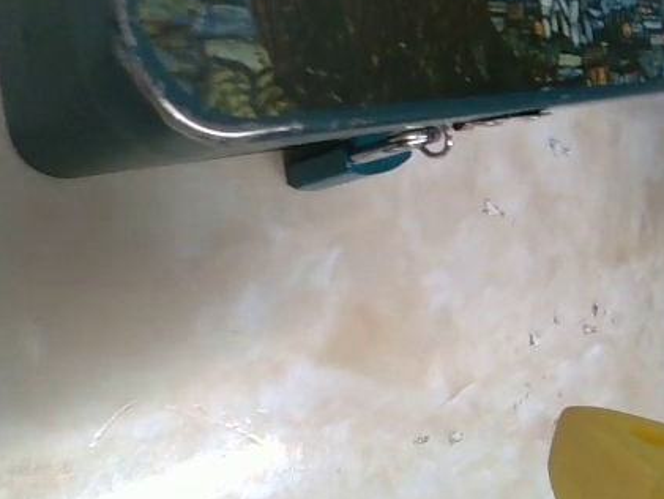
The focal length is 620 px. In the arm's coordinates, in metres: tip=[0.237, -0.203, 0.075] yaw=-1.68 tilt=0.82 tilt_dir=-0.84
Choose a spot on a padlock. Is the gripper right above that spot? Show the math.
Padlock: at (346, 160)
Spot straight below the gripper: (113, 380)
Error right in the picture: about 0.049 m
Error up in the picture: about 0.053 m
Picture right, in the arm's axes = (cos(yaw), sin(yaw)) = (cos(-1.68), sin(-1.68)) = (-0.109, -0.994)
Picture up, in the arm's axes = (-sin(yaw), cos(yaw)) = (0.994, -0.109)
Move = error right * picture right + error up * picture up = 0.049 * (-0.109, -0.994) + 0.053 * (0.994, -0.109) = (0.047, -0.054) m
Goal = tip + move = (0.237, -0.203) + (0.047, -0.054) = (0.284, -0.257) m
Length of the move = sqrt(0.047^2 + (-0.054)^2) = 0.072 m
Lined up (within 0.02 m)? 0.072 >= 0.02, so no
